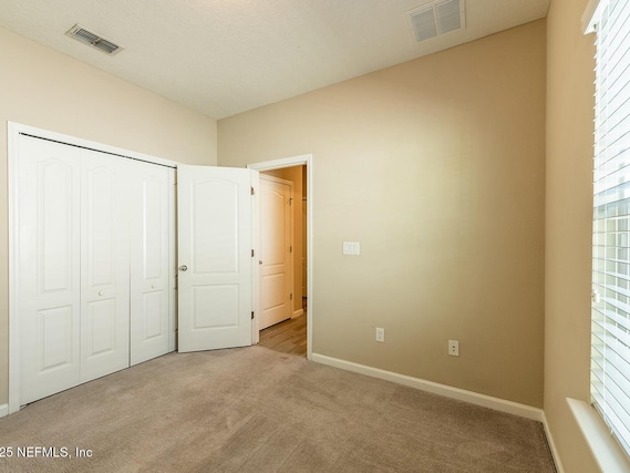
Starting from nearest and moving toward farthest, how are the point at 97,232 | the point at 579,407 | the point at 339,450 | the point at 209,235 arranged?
the point at 579,407, the point at 339,450, the point at 97,232, the point at 209,235

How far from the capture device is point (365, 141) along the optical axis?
2.65m

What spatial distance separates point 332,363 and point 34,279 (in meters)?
2.67

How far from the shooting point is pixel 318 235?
117 inches

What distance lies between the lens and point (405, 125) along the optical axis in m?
2.44

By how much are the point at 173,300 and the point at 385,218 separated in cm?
261

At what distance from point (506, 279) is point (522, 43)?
172cm

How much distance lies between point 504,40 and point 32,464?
4.15m

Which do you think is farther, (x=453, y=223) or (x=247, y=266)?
(x=247, y=266)

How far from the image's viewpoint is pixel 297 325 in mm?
4226

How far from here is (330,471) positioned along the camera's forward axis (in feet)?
5.18

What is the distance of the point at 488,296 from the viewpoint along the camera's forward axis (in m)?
2.10

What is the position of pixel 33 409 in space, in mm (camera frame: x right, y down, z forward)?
(-2150, 1327, 2253)

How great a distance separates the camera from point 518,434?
1792mm

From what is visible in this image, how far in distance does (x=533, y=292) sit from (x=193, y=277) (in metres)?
3.26

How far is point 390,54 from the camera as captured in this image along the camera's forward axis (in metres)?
2.37

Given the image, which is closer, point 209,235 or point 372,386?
point 372,386

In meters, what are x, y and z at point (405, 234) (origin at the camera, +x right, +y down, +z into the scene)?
(0.81, -0.02, 2.46)

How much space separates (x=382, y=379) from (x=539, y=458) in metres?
1.19

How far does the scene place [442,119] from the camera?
2273 mm

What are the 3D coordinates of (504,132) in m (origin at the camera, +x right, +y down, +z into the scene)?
(1.41, -0.77, 2.02)

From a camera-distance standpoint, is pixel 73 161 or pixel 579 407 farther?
pixel 73 161

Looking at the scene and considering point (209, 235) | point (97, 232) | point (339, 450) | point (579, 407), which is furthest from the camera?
point (209, 235)
